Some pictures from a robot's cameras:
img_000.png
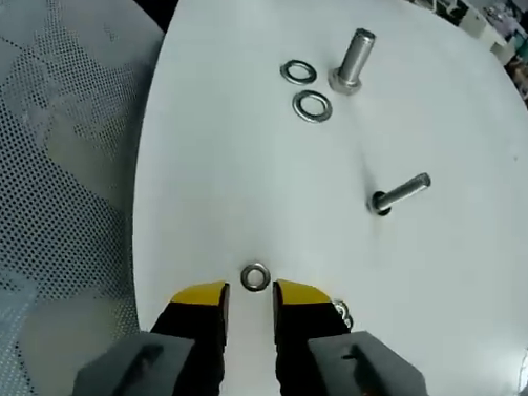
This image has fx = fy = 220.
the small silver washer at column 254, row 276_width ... 2 cm
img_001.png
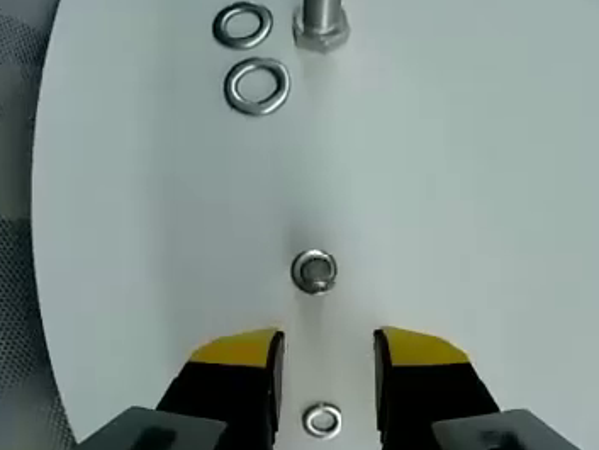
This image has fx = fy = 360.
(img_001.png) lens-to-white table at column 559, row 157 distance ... 19 cm
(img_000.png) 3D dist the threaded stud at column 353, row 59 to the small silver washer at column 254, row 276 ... 19 cm
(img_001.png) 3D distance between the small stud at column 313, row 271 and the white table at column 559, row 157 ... 17 cm
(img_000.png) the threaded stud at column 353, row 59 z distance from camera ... 15 cm
